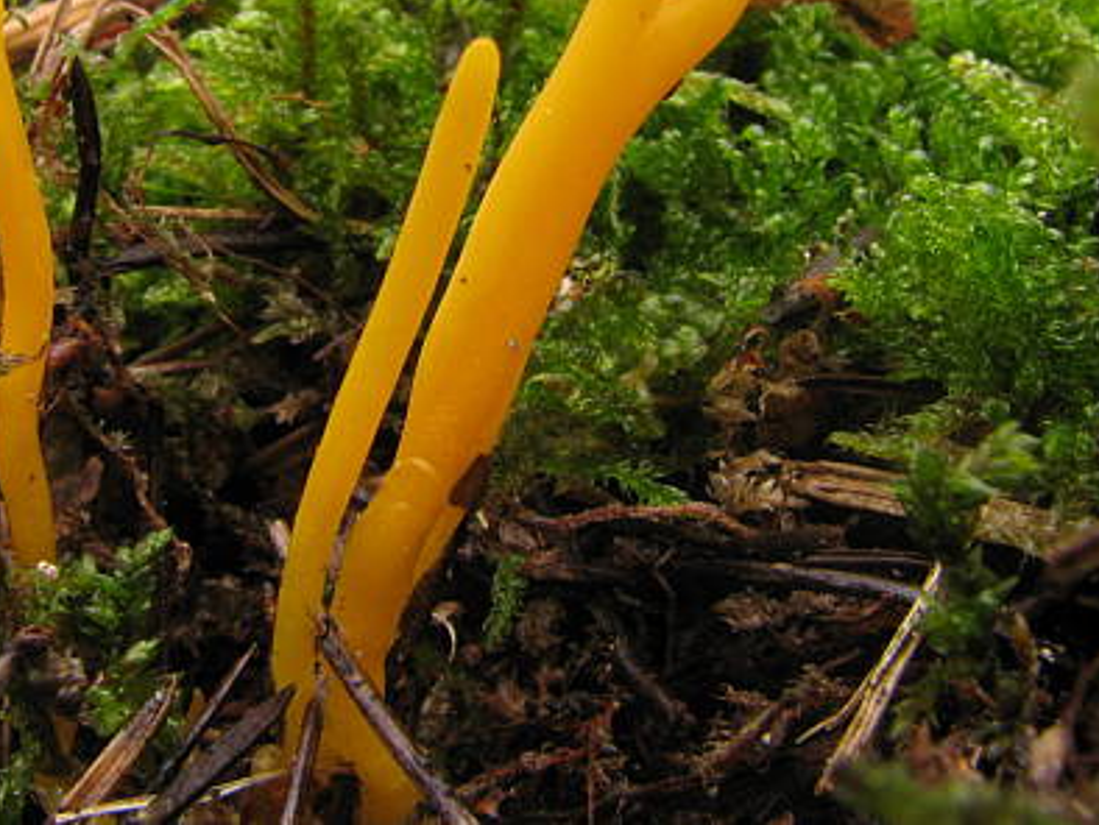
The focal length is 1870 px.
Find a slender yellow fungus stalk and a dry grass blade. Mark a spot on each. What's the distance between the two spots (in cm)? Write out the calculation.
Slender yellow fungus stalk: pixel (380, 363), depth ≈ 10.4 cm
Dry grass blade: pixel (121, 751), depth ≈ 11.3 cm
Gap across the image ≈ 2.9 cm
Depth gap = 11.3 − 10.4 = 0.9 cm
Distance = √(gap across the image² + depth gap²) = √(2.9² + 0.9²) = 3.0 cm
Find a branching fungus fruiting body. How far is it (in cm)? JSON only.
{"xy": [15, 268], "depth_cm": 11.0}
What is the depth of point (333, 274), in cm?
14.0
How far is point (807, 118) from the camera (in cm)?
13.6
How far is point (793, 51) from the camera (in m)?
0.14
